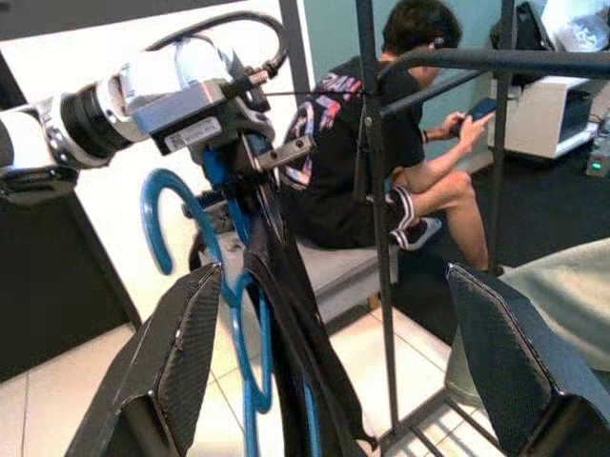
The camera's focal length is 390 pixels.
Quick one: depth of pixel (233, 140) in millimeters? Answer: 271mm.
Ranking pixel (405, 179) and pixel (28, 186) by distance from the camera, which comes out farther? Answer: Pixel (405, 179).
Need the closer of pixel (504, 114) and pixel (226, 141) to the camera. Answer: Pixel (226, 141).
